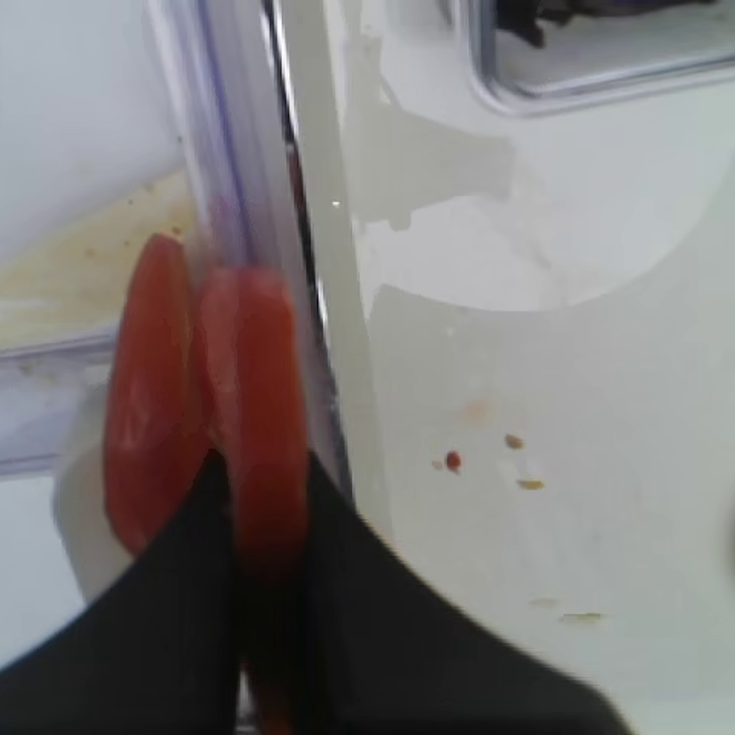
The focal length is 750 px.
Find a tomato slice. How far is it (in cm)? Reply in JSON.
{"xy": [156, 444], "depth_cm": 12.8}
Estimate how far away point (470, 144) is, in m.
0.15
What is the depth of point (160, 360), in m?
0.13
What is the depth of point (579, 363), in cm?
17.4
